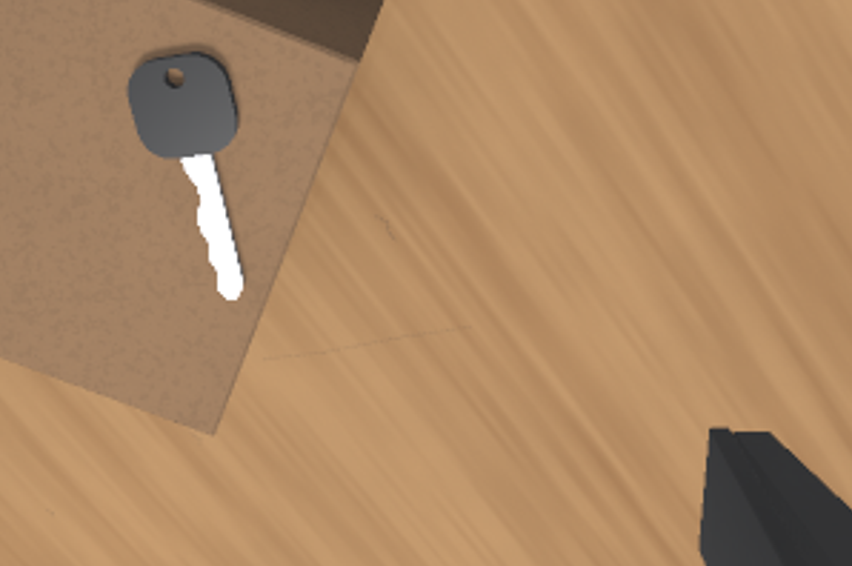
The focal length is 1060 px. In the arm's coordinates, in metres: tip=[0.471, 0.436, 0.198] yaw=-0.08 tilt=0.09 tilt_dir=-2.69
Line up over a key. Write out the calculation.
Key: at (192, 141)
Going straight down, the gripper lands at: (401, 56)
Error right in the image ≈ -0.036 m
Error up in the image ≈ 0.002 m
Image right, in the arm's axes = (cos(yaw), sin(yaw)) = (cos(-0.08), sin(-0.08)) = (0.997, -0.080)
Image up, in the arm's axes = (-sin(yaw), cos(yaw)) = (0.080, 0.997)
Move = error right * image right + error up * image up = -0.036 * (0.997, -0.080) + 0.002 * (0.080, 0.997) = (-0.036, 0.005) m
Goal = tip + move = (0.471, 0.436) + (-0.036, 0.005) = (0.435, 0.441) m
Distance to move = sqrt((-0.036)^2 + 0.005^2) = 0.036 m
Lined up before moving (within 0.02 m)? 0.036 >= 0.02, so no
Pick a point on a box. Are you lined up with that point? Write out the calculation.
Box: at (75, 172)
Going straight down, the gripper lands at: (401, 56)
Error right in the image ≈ -0.061 m
Error up in the image ≈ -0.006 m
Image right, in the arm's axes = (cos(yaw), sin(yaw)) = (cos(-0.08), sin(-0.08)) = (0.997, -0.080)
Image up, in the arm's axes = (-sin(yaw), cos(yaw)) = (0.080, 0.997)
Move = error right * image right + error up * image up = -0.061 * (0.997, -0.080) + (-0.006) * (0.080, 0.997) = (-0.061, -0.001) m
Goal = tip + move = (0.471, 0.436) + (-0.061, -0.001) = (0.410, 0.435) m
Distance to move = sqrt((-0.061)^2 + (-0.001)^2) = 0.061 m
Lined up (within 0.02 m)? 0.061 >= 0.02, so no
